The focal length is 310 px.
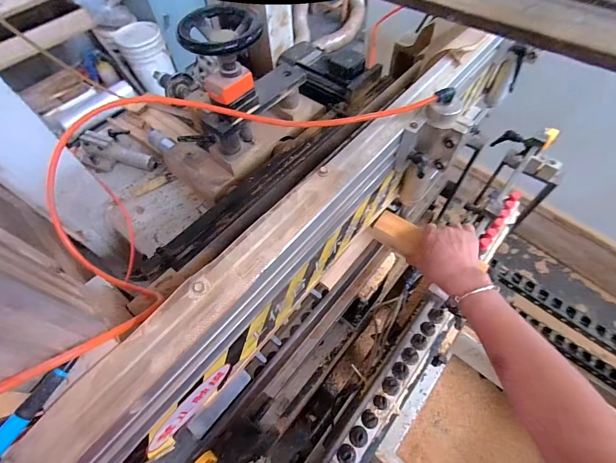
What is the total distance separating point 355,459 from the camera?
1.625 ft

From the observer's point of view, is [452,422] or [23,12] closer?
[452,422]

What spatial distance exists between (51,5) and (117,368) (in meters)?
2.774

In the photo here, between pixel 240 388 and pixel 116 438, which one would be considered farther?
pixel 240 388

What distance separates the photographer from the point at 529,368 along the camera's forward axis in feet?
1.041

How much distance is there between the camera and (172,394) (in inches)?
11.13

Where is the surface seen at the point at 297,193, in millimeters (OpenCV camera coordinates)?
(-10, -38, 314)

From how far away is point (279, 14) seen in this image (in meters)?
0.812

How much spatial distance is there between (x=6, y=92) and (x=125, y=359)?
0.574m

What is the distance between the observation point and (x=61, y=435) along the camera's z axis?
0.213 metres

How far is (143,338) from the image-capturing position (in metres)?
0.246

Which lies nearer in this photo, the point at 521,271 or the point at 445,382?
the point at 445,382

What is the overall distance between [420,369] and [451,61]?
1.668 feet

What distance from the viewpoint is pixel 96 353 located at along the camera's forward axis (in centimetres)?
24.0

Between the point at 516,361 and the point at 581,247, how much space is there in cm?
144.2

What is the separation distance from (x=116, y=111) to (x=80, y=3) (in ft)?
6.295

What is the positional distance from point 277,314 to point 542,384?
0.930 ft

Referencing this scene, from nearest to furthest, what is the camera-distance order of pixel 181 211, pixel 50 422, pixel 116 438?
1. pixel 50 422
2. pixel 116 438
3. pixel 181 211

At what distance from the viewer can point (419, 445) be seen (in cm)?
116.3

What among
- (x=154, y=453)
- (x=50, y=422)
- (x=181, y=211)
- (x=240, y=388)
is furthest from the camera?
(x=181, y=211)

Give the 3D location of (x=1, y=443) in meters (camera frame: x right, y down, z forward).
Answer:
(-0.202, 0.139, 0.207)

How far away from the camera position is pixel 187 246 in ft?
1.723

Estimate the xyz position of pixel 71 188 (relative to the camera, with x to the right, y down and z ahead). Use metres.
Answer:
(-0.522, -0.096, 0.687)
